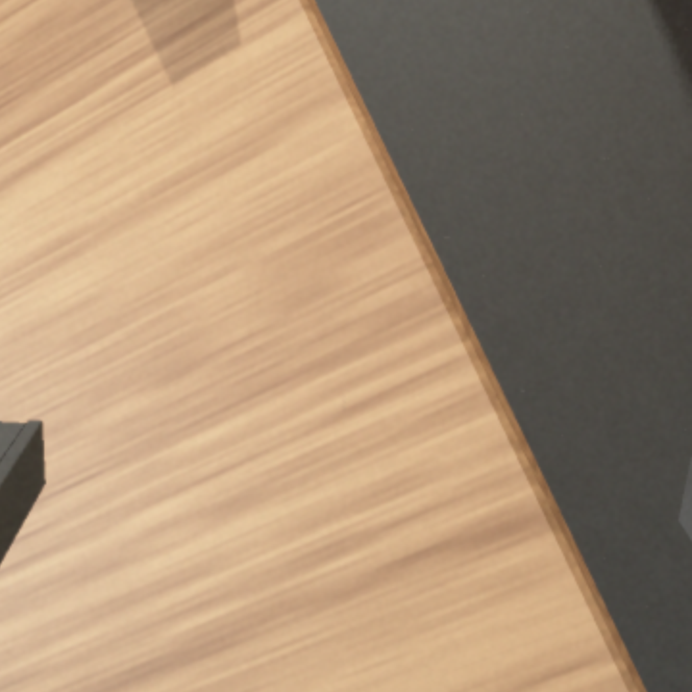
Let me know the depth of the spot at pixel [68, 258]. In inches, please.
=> 10.8 inches
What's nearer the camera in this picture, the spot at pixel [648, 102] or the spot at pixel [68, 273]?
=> The spot at pixel [68, 273]
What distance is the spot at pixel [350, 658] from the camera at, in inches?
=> 10.0 inches
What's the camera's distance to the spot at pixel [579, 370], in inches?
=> 35.0 inches
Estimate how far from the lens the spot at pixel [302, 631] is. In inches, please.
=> 10.1 inches
